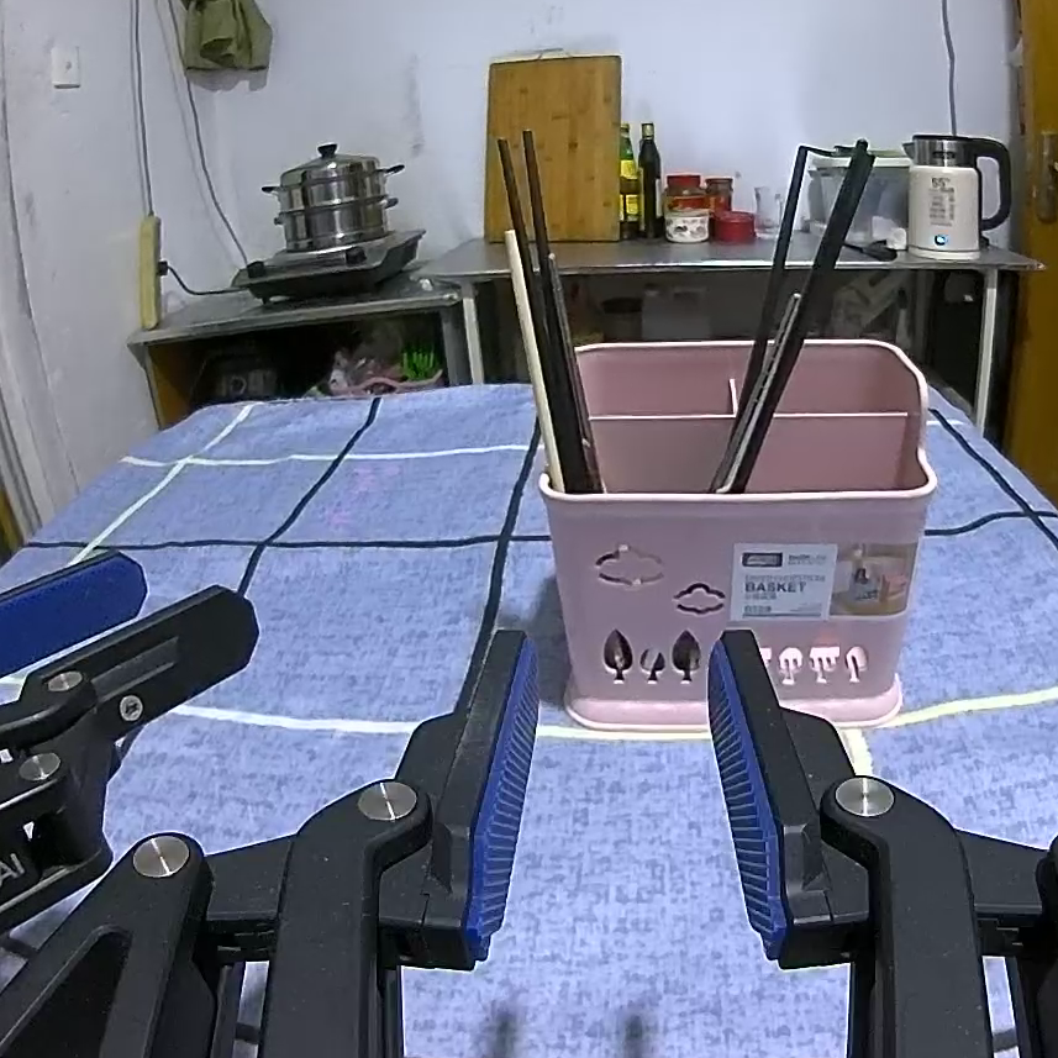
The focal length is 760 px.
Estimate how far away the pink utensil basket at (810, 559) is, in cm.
24.8
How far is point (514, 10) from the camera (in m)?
1.355
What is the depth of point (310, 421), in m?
0.599
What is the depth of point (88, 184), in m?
1.026
